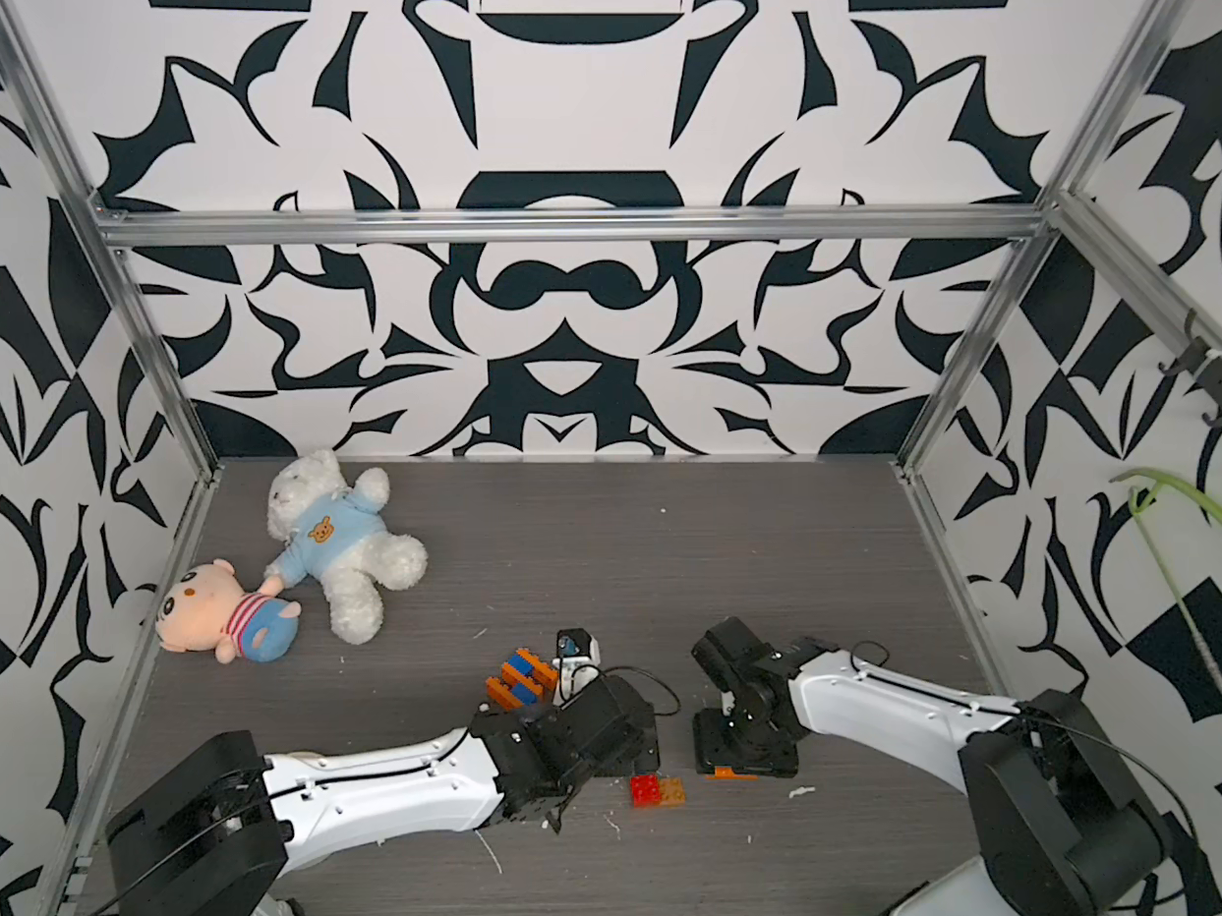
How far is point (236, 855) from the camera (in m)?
0.422
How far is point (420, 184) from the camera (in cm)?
92.9
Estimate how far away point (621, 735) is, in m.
0.625
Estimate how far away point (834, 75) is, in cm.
83.5
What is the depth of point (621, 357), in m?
1.146
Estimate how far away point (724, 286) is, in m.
1.044
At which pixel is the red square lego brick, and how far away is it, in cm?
(646, 789), 85.7 cm
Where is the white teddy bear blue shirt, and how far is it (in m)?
(331, 529), 1.024 m
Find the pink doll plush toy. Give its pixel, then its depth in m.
(207, 608), 0.947 m
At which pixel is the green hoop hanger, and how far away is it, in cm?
(1137, 483), 80.7 cm
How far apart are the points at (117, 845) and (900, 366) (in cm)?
116.5
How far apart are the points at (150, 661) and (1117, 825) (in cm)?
105.6
